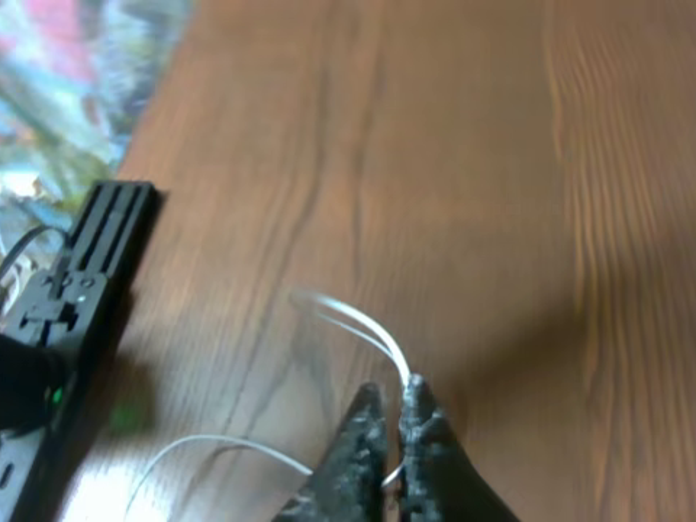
Q1. whats closer to the camera point <131, 208> or point <602, 405>
1) point <131, 208> 2) point <602, 405>
A1. 2) point <602, 405>

Q2. whats closer to the camera point <672, 251> or point <673, 48>
1) point <673, 48> 2) point <672, 251>
A2. 2) point <672, 251>

Q3. What's the distance to point <7, 461> from the camera position?
1) 0.105 metres 2) 0.341 metres 3) 0.189 metres 4) 0.613 metres
A3. 2) 0.341 metres

